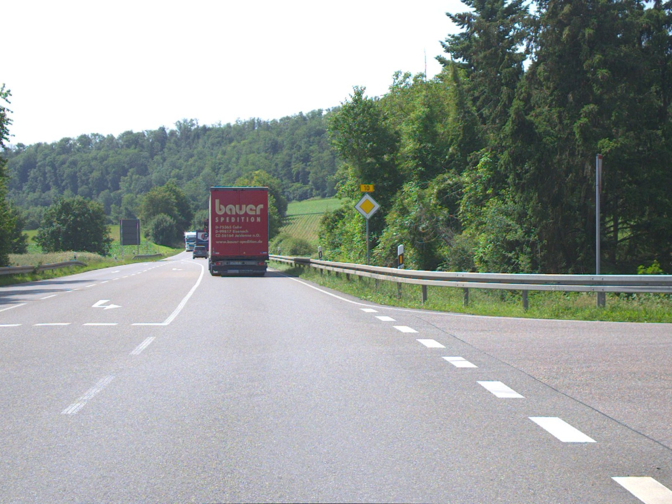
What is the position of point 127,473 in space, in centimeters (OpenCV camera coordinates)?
(-129, 137, 893)

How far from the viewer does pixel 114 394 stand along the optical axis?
1320cm

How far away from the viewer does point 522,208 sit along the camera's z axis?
42.5m

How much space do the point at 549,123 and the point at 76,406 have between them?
98.1ft

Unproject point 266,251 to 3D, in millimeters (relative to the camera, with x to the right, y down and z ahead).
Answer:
(-2988, -7, 62355)

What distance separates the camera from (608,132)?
134 feet

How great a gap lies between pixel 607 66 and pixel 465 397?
30055 mm

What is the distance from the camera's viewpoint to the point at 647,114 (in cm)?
4372

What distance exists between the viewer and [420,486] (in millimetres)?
8547

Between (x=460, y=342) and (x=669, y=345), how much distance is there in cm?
284

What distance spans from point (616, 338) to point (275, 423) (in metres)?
10.4

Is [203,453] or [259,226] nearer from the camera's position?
[203,453]

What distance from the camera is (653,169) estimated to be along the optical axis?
41606 millimetres

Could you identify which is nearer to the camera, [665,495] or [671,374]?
[665,495]

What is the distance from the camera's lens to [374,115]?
68217 millimetres

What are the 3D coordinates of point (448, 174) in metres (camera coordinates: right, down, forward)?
(5.20, -3.58, 66.48)

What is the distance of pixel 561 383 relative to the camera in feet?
48.7

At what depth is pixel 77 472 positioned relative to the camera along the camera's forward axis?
9103 mm

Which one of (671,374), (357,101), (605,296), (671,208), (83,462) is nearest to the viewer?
(83,462)

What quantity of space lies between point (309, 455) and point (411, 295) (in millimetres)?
22482

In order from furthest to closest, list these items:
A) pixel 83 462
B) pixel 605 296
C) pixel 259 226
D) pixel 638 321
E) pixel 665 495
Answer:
pixel 259 226 → pixel 605 296 → pixel 638 321 → pixel 83 462 → pixel 665 495

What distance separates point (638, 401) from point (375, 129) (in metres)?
55.8

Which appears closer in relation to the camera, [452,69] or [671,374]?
[671,374]
